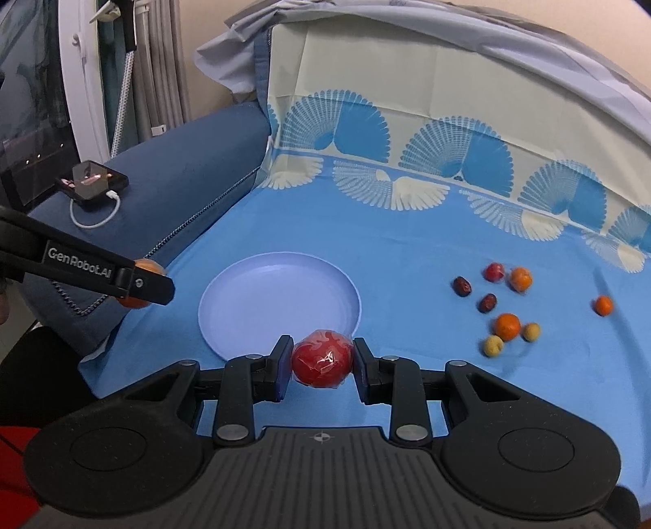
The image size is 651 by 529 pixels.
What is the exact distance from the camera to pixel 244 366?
3.56 inches

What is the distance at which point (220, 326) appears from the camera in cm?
35.1

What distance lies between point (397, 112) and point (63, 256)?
66.9cm

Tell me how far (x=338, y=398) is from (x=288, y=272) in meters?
0.20

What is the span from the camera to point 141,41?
536mm

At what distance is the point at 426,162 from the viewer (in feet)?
2.07

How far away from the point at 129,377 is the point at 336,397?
24.0 centimetres

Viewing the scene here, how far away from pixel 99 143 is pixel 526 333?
132.9 centimetres

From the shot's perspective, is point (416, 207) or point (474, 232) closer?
point (474, 232)

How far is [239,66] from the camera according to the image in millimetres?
646

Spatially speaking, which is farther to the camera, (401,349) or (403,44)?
(403,44)

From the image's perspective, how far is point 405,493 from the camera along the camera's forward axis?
0.04 m

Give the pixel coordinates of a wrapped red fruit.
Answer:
(322, 358)

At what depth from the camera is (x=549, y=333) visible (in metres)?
0.34

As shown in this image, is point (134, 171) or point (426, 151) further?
point (426, 151)

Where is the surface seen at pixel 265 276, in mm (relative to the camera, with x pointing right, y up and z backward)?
(-81, -4, -419)

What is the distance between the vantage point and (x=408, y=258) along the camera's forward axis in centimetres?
46.8

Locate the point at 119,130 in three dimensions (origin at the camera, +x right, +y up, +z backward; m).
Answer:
(-0.557, 0.386, -0.619)
